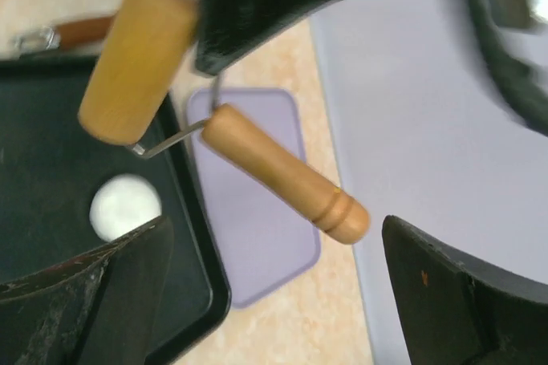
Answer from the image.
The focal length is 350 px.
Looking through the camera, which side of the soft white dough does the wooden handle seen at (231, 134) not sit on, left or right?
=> left
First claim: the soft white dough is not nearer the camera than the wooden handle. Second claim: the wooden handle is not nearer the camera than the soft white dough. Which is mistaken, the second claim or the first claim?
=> the second claim
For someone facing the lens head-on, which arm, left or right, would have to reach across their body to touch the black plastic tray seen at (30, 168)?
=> left
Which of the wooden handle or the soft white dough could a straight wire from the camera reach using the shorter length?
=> the wooden handle
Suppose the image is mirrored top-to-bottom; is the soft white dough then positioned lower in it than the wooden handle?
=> no
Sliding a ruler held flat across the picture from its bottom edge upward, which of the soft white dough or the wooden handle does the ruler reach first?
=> the soft white dough
